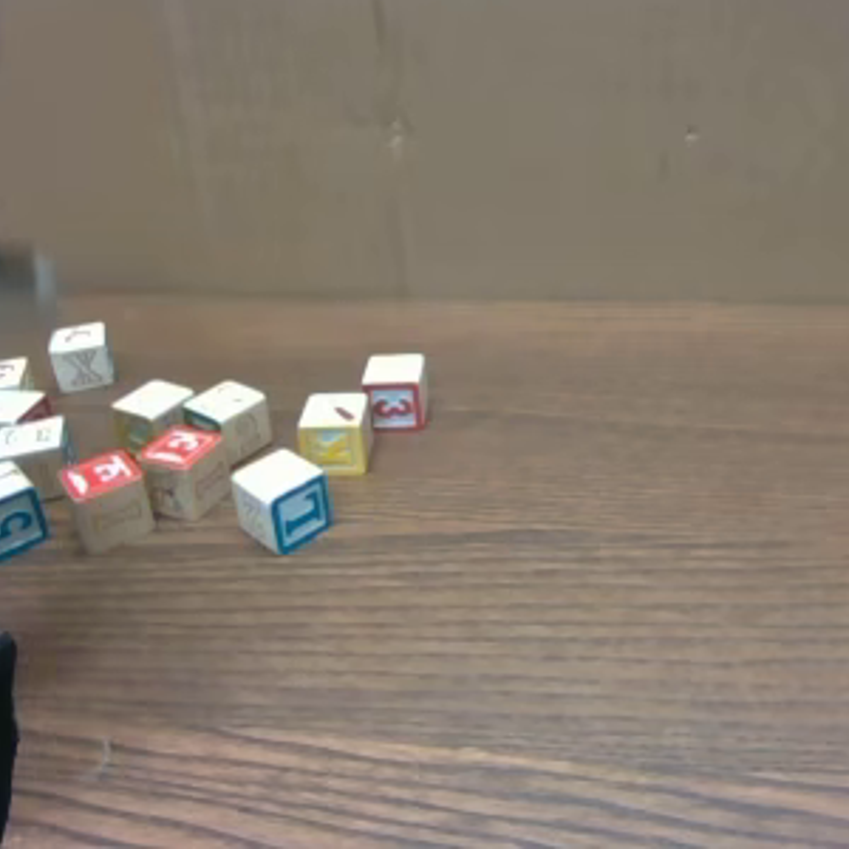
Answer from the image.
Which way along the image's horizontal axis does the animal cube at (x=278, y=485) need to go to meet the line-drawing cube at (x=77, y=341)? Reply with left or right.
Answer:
left
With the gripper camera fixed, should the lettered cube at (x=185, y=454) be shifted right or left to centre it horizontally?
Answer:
right
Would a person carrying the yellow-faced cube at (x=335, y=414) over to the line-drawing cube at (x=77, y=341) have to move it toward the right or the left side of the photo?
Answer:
left
